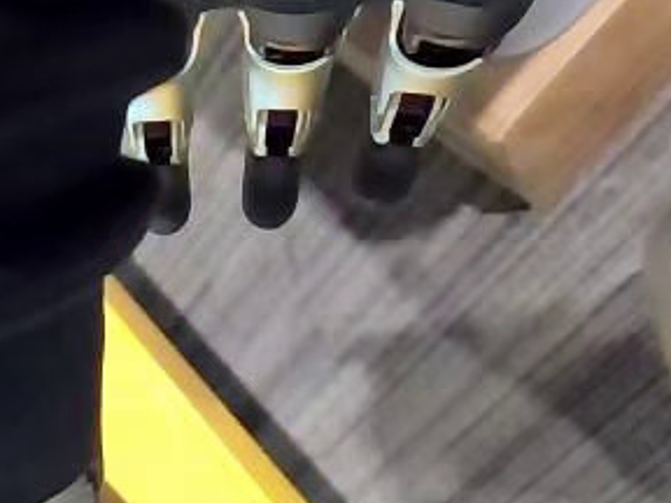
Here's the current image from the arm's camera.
I need to know which of pixel [199, 345] and the grey carpet at [488, 445] is farther from the camera. -> pixel [199, 345]
I need to know which of pixel [24, 497] and pixel [541, 480] is farther from the camera. -> pixel [541, 480]
I need to know which of pixel [469, 259] and pixel [285, 54] is farther from the camera. -> pixel [469, 259]
I need to know which of pixel [138, 185] and pixel [350, 404] is farther from the camera. -> pixel [350, 404]
Distance from the grey carpet at [488, 445] to pixel [199, 345], in metres? Just the number. -> 0.298
distance from pixel [469, 259] to pixel [350, 404], in metres? Just the number. -> 0.163
Say how far pixel [24, 497] is from pixel [541, 480]. I need it in metres. Just the number. -> 0.602
